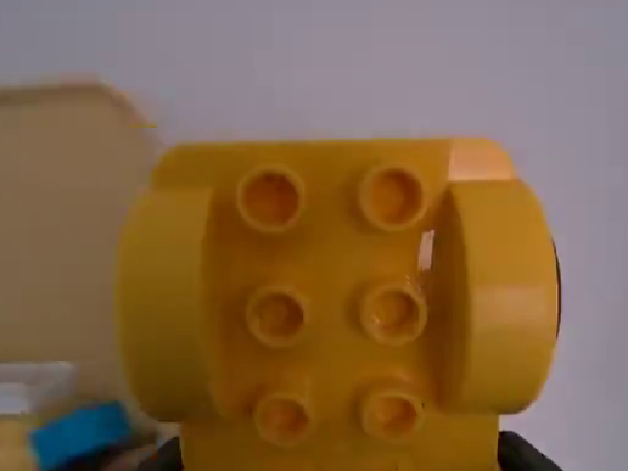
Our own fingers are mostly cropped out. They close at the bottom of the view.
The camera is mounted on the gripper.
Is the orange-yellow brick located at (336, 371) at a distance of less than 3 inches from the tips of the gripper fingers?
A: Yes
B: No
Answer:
A
